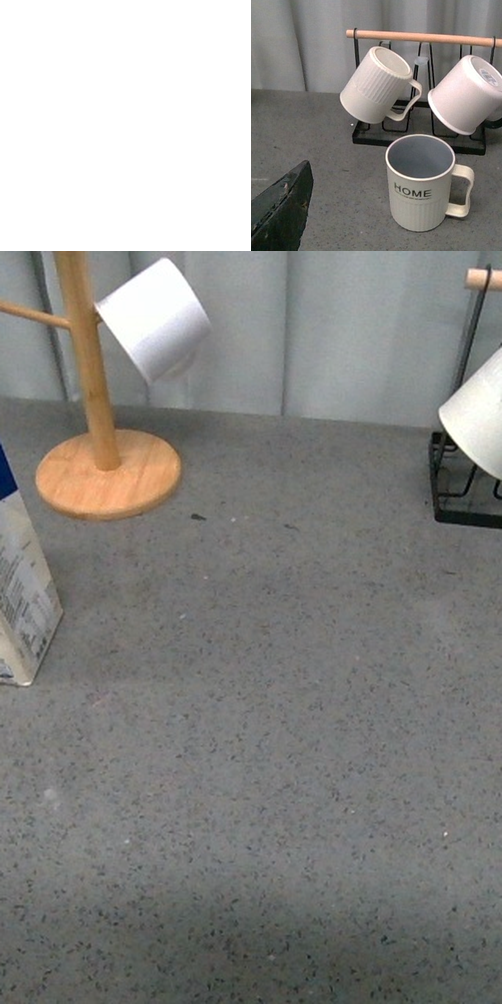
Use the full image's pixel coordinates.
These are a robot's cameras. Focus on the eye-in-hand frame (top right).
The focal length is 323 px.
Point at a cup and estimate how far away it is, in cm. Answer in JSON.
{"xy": [420, 192], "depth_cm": 36.3}
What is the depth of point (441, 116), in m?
0.47
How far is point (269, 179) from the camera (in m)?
0.48
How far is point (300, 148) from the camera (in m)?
0.54
